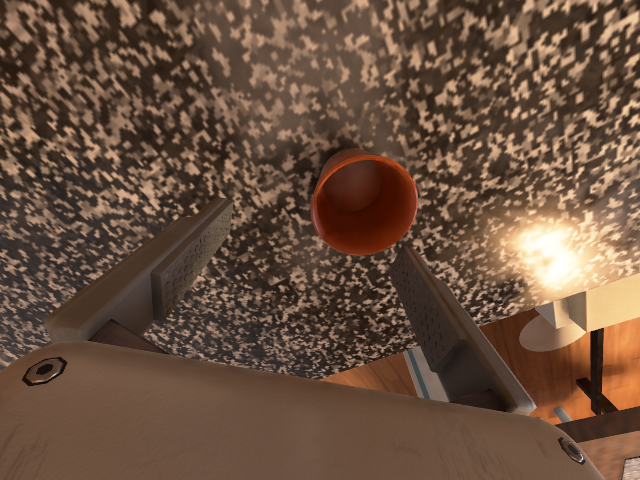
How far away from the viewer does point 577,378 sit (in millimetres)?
1836

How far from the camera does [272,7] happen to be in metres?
0.130

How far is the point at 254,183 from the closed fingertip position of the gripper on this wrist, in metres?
0.071

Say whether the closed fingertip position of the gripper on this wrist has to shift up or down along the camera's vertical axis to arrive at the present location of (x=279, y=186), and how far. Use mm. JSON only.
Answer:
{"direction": "up", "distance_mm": 40}

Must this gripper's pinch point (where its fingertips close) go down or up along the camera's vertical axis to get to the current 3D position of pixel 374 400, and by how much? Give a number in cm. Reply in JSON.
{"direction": "down", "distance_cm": 3.1}

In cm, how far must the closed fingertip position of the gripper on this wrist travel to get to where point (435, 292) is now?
7.1

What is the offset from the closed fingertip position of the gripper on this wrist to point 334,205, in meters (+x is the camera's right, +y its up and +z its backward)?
(0.013, 0.025, -0.030)

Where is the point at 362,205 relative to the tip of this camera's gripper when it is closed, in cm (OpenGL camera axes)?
(3.4, 2.5, -3.0)

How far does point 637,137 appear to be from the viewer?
16.2 centimetres

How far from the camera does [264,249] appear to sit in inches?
8.09

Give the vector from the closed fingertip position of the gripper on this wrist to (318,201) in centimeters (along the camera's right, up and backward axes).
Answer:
(0.1, 2.3, 0.6)

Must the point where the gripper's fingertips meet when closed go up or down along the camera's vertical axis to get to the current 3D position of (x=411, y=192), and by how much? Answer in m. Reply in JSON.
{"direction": "up", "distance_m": 0.024}

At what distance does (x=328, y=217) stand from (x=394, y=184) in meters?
0.045

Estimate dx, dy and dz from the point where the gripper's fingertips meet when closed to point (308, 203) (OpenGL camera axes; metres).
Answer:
(-0.007, 0.028, -0.039)

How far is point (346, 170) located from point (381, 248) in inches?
2.48

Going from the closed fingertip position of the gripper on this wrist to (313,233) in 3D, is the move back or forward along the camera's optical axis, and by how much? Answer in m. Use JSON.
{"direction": "forward", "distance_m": 0.052}

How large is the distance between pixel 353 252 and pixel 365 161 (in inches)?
2.63

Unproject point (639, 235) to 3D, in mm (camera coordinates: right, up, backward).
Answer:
(271, 4, -200)

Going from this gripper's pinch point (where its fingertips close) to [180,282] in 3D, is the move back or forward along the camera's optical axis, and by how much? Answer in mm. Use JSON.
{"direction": "back", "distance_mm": 59}

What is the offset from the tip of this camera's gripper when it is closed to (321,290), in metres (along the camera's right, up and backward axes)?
(0.003, -0.049, -0.082)
